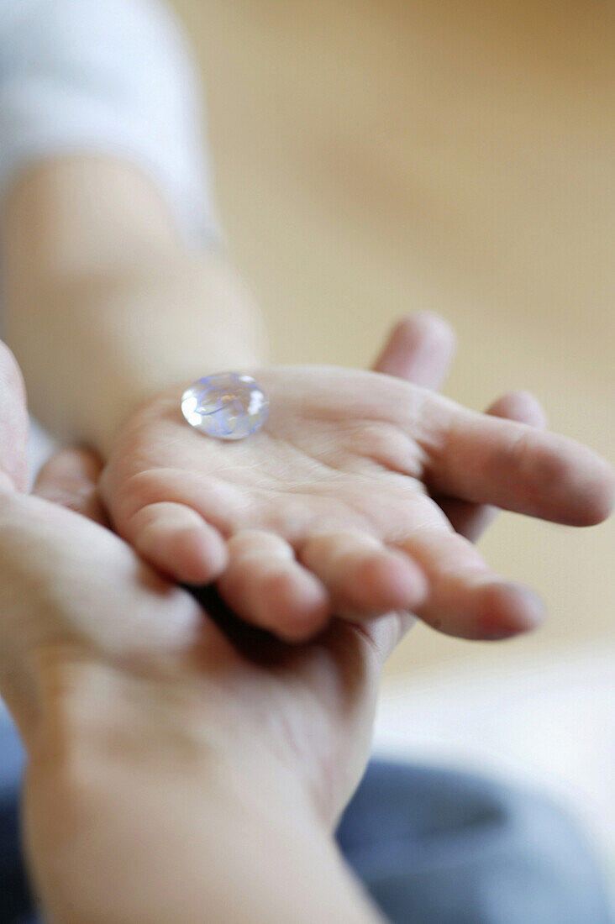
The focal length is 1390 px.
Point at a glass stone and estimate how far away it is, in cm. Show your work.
Location: (226, 406)
Opposite edges: (181, 404), (268, 407)
Size in pixels = sqrt((268 - 181)^2 + (407 - 404)^2) = 87 px
Actual size ≈ 1.7 cm
Distance = focal length * actual size / size in pixels = 1390 * 1.7 / 87 = 27.2 cm
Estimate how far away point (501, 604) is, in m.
0.200
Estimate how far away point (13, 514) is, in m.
0.220
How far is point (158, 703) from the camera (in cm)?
20.1
